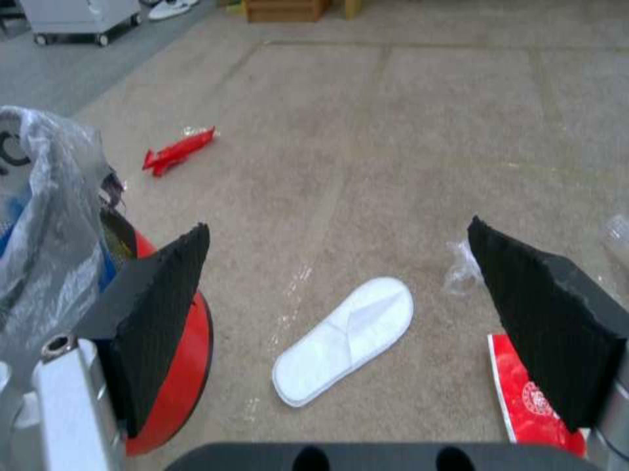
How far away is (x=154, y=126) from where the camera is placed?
3.680 ft

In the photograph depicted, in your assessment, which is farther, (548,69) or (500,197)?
(548,69)

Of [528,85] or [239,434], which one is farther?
[528,85]

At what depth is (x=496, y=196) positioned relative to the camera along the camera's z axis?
0.731 m

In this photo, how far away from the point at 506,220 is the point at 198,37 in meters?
1.595

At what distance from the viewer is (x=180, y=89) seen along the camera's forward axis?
1.287m

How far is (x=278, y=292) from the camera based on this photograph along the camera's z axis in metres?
0.642

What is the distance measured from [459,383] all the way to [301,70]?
105.2cm

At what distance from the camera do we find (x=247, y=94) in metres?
1.189

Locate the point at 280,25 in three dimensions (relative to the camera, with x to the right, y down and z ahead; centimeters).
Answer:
(-18.5, -80.9, 162.3)

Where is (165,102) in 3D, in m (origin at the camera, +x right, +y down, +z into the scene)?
(-0.582, -0.390, 1.229)

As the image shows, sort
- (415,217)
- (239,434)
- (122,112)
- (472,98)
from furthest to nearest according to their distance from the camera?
1. (122,112)
2. (472,98)
3. (415,217)
4. (239,434)

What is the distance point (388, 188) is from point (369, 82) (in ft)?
1.553

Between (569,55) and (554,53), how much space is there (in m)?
0.041

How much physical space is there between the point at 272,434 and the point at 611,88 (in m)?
1.176

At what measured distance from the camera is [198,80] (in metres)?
1.321

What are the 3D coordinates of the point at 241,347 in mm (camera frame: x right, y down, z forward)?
(-135, 149, 576)

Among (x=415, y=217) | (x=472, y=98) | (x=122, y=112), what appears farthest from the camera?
(x=122, y=112)

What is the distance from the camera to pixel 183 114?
45.33 inches

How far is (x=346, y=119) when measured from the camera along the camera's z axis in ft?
3.313

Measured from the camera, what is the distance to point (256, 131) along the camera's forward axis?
3.371ft

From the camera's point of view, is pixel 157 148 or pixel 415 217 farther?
pixel 157 148

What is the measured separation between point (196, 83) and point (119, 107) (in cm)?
30.2
